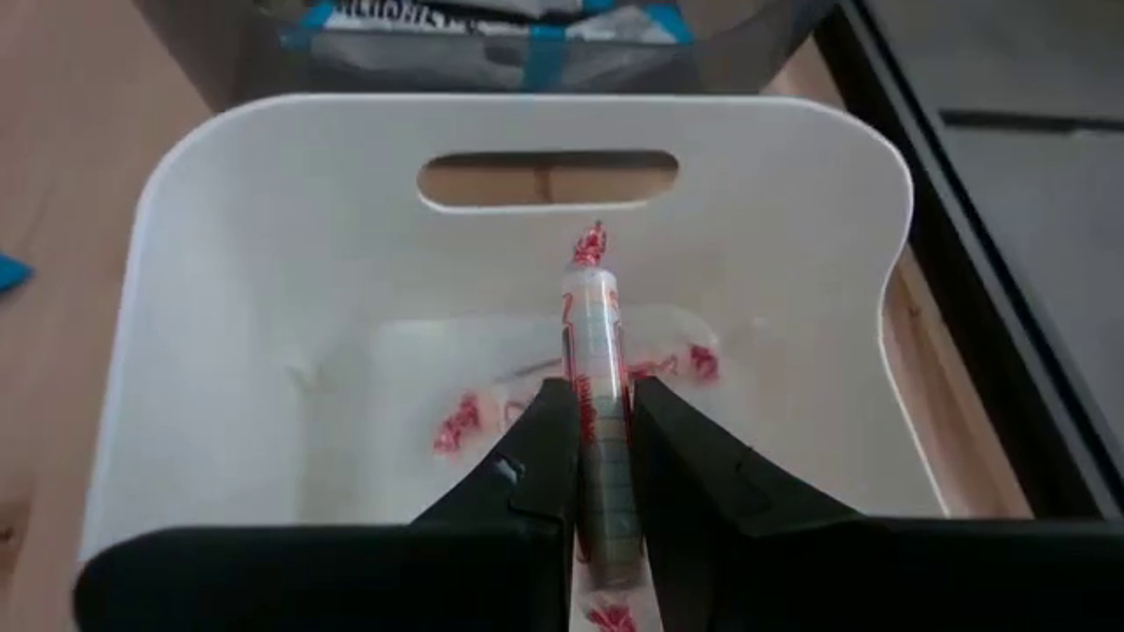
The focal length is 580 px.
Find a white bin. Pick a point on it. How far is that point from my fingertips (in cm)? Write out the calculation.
Where the fingertips would meet: at (614, 410), depth ≈ 10.9 cm
White bin: at (334, 301), depth ≈ 14.4 cm
Forward = object depth - fingertip depth = 14.4 - 10.9 = 3.5 cm
Right of the fingertips ≈ -6.7 cm
Down from the fingertips ≈ -2.1 cm
Distance = √(forward² + right² + down²) = √(3.5² + (-6.7)² + (-2.1)²) = 7.8 cm
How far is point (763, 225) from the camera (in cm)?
13.6
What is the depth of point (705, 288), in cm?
16.3
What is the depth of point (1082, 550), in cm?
3.5
